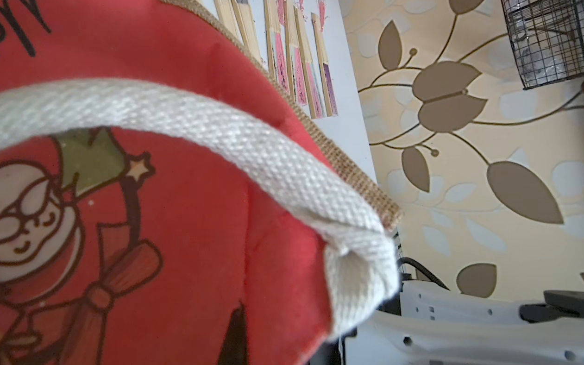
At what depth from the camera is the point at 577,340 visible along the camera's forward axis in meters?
0.22

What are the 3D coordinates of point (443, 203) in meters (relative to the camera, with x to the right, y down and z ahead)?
(0.350, 0.041, 0.785)

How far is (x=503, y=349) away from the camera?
22.2cm

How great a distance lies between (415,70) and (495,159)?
0.25m

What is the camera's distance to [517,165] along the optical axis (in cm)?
69.1

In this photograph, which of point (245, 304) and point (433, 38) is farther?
point (433, 38)

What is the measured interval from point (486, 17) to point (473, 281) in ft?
1.78

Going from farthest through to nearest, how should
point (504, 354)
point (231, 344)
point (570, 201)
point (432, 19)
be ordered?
1. point (432, 19)
2. point (570, 201)
3. point (504, 354)
4. point (231, 344)

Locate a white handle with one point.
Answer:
(148, 109)

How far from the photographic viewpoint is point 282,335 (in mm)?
75

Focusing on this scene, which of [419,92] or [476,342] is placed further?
[419,92]

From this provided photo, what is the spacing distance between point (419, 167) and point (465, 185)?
0.10 metres

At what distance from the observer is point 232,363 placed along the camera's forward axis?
7.3 cm

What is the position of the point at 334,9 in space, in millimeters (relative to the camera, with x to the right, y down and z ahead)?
(100, -391, 731)

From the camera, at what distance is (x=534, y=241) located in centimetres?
70.6

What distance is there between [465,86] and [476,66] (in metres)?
0.04

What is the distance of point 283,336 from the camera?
7.5 centimetres

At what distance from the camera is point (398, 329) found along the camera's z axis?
22.8 centimetres
